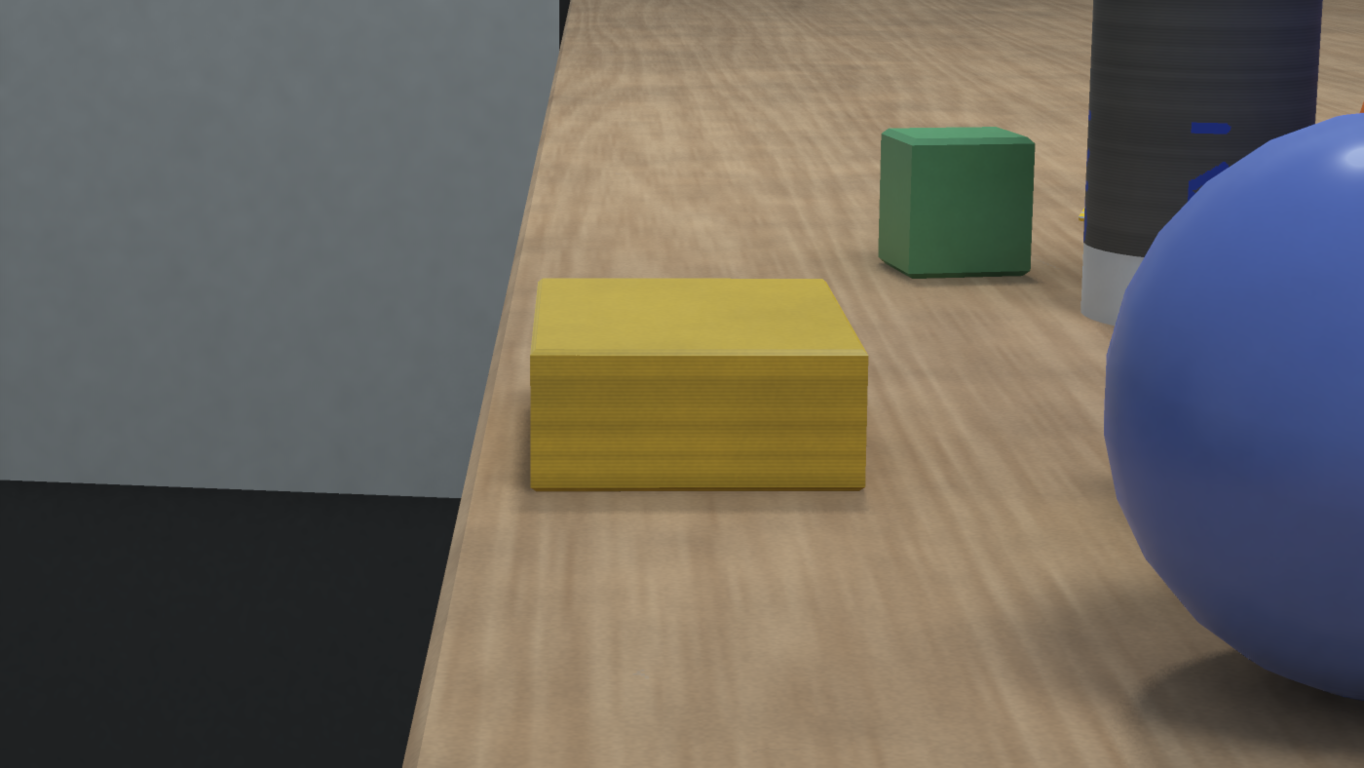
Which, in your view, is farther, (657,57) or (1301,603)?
(657,57)

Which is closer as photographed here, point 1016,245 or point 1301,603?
point 1301,603

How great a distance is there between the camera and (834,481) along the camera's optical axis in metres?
0.376

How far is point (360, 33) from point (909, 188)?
2.933 meters

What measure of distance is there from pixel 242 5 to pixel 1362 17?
215.7cm

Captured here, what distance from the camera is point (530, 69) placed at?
3.404 m

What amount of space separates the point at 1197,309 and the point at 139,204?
3358 millimetres

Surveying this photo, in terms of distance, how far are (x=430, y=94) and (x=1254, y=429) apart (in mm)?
3222

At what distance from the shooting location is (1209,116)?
1.627 ft

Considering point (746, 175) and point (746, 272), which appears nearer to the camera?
point (746, 272)

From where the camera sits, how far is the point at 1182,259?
271 mm

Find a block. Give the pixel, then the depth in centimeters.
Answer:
(956, 202), 56.6 centimeters

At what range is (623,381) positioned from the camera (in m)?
0.372

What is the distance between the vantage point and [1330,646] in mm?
265

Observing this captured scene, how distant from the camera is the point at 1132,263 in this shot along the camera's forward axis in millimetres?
508

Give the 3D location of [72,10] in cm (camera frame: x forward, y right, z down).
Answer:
(346.7, -84.6, -51.9)

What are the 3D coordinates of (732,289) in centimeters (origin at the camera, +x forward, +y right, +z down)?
(42.3, 0.9, -1.6)

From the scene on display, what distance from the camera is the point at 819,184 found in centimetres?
73.4
